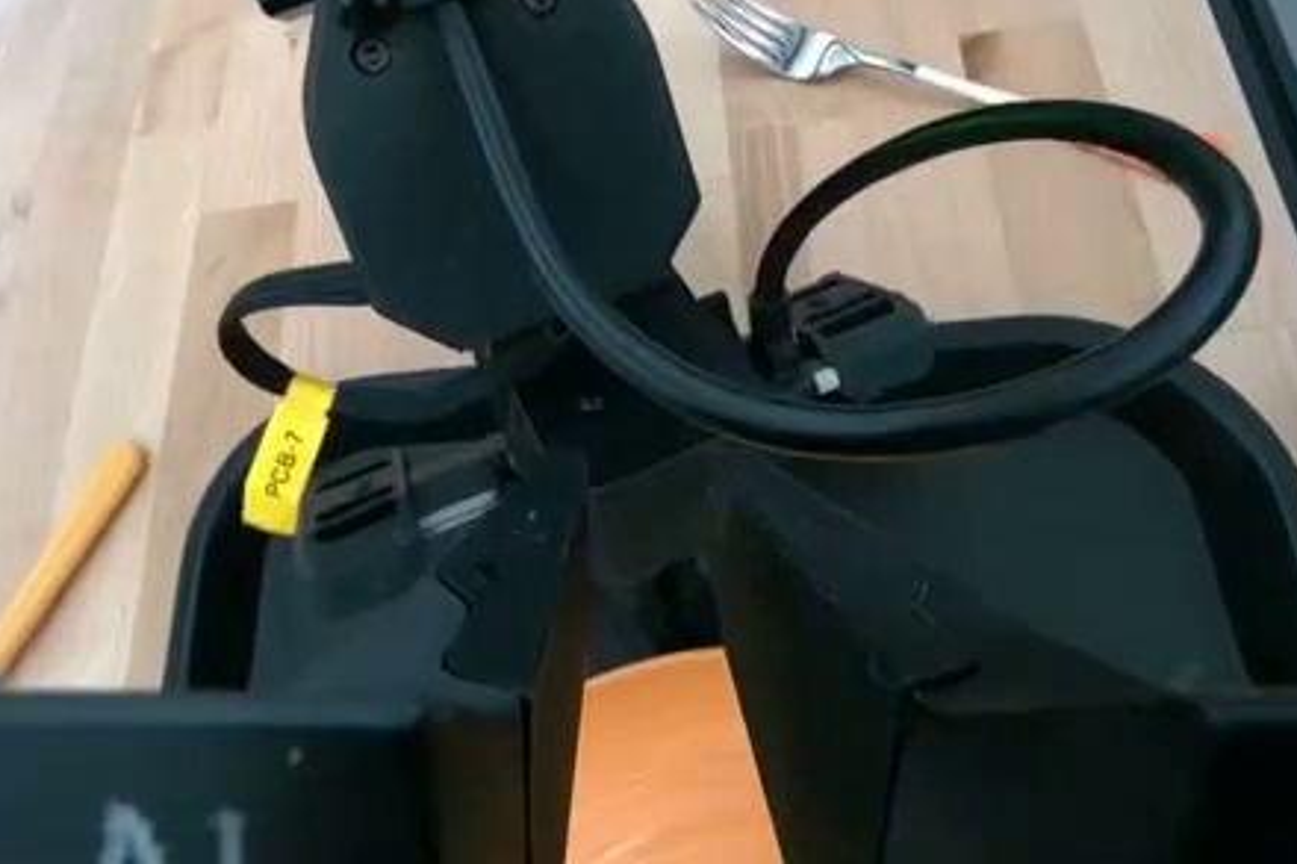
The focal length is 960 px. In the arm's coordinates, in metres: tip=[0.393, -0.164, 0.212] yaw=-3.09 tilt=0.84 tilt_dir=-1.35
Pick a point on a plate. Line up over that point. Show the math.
Plate: at (652, 753)
Going straight down, the gripper lands at: (725, 717)
Gap right in the image: about -0.022 m
Gap up in the image: about -0.011 m
Image right, in the arm's axes = (cos(yaw), sin(yaw)) = (cos(-3.09), sin(-3.09)) = (-0.999, -0.052)
Image up, in the arm's axes = (-sin(yaw), cos(yaw)) = (0.052, -0.999)
Move = gap right * image right + gap up * image up = -0.022 * (-0.999, -0.052) + (-0.011) * (0.052, -0.999) = (0.021, 0.012) m
Target = tip + move = (0.393, -0.164) + (0.021, 0.012) = (0.414, -0.152) m
Length of the move = sqrt(0.021^2 + 0.012^2) = 0.024 m
Lined up already (within 0.02 m)? 0.024 >= 0.02, so no
